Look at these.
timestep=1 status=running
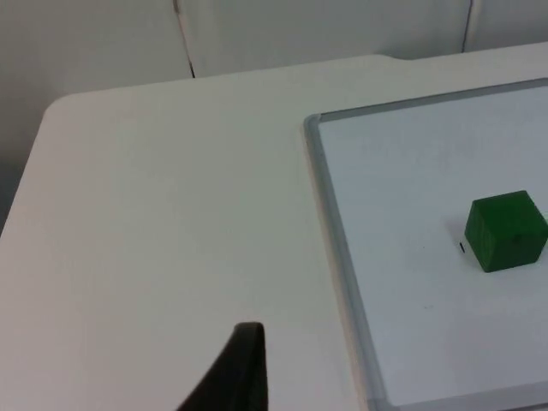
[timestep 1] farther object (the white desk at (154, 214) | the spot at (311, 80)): spot at (311, 80)
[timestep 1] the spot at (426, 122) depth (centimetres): 62.6
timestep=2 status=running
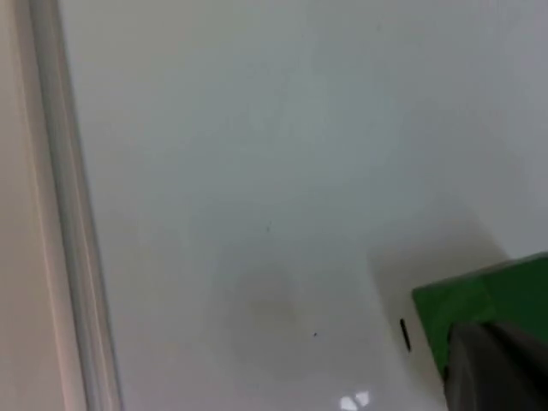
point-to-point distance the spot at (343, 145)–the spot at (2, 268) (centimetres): 13.6
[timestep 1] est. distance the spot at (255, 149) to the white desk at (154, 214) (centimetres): 14.4
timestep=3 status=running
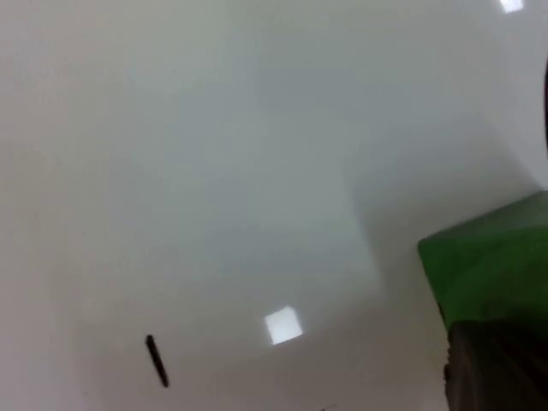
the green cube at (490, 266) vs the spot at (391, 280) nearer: green cube at (490, 266)
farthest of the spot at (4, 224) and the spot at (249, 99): spot at (249, 99)
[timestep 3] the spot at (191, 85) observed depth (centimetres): 13.2
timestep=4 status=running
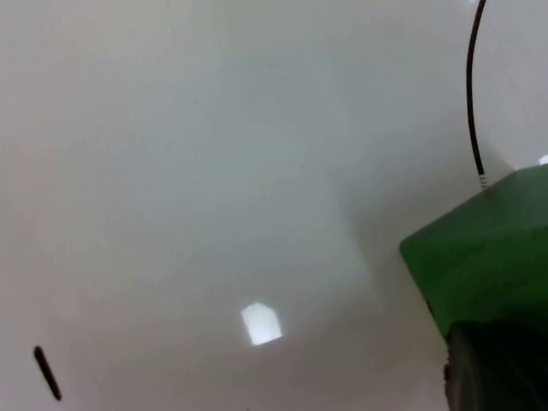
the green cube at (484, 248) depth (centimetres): 11.8
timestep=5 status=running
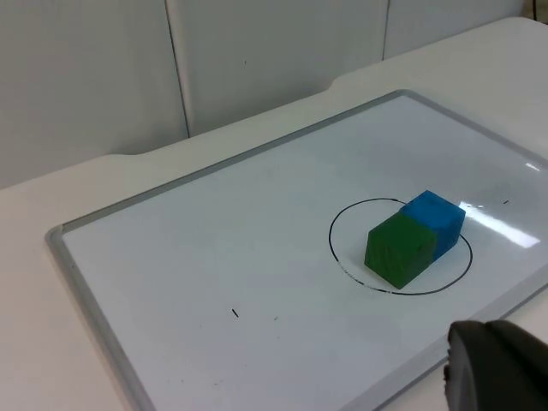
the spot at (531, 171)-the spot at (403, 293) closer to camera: spot at (403, 293)
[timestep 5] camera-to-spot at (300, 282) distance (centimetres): 53.5
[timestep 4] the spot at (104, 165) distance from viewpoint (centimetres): 12.2
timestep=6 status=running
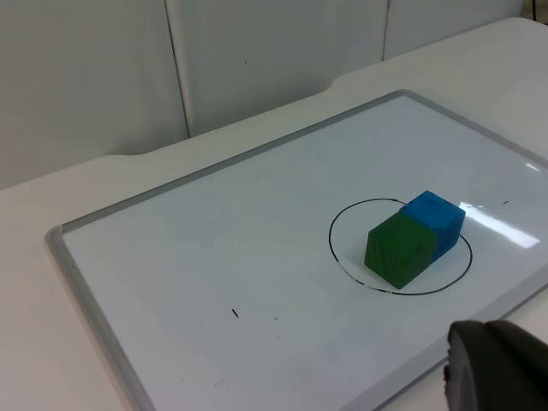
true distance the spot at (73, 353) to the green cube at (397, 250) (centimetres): 31.5
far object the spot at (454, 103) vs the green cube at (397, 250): spot at (454, 103)
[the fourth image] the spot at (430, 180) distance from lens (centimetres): 15.1
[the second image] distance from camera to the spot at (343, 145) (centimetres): 22.0
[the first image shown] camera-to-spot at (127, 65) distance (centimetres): 72.7
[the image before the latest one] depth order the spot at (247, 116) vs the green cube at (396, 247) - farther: spot at (247, 116)
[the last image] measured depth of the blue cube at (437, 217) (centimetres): 52.8
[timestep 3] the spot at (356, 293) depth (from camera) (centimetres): 13.6
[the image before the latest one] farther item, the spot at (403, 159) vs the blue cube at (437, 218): spot at (403, 159)
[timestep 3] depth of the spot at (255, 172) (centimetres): 13.4
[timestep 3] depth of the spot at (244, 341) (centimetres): 12.6
